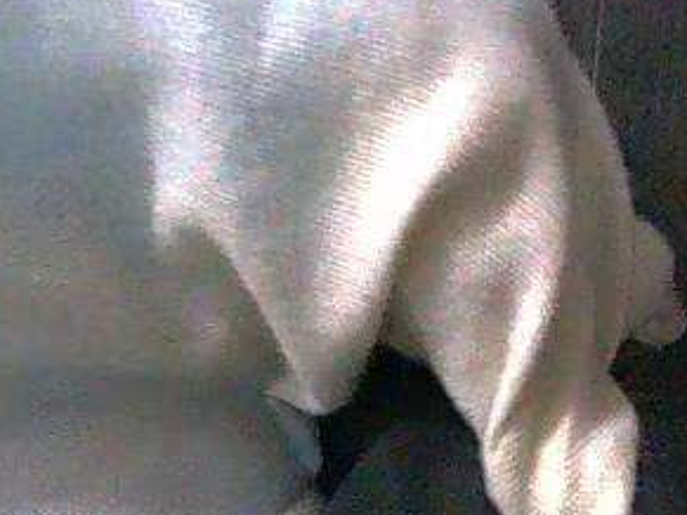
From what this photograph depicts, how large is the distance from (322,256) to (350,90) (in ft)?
0.040

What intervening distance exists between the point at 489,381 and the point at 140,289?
28 mm

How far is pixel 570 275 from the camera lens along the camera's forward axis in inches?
2.68

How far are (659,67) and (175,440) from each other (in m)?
0.230

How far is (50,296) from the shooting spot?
0.249 ft

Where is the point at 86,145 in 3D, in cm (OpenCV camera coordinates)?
(-1.8, -0.8, 7.1)

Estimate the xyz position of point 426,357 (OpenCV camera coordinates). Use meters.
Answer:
(0.006, 0.008, 0.073)

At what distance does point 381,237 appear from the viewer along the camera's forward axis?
69 mm

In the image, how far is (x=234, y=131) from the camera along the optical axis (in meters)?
0.069

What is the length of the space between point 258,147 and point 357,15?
11 mm

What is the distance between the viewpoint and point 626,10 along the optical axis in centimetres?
29.9

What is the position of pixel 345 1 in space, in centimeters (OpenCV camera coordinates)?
(0.0, -1.7, 6.7)

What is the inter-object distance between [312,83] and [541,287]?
0.021 metres

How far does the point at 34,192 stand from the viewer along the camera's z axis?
72mm

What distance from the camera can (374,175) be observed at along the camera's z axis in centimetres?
6.9

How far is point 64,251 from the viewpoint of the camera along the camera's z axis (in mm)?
74

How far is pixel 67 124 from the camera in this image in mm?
71

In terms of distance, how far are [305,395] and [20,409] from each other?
0.023m
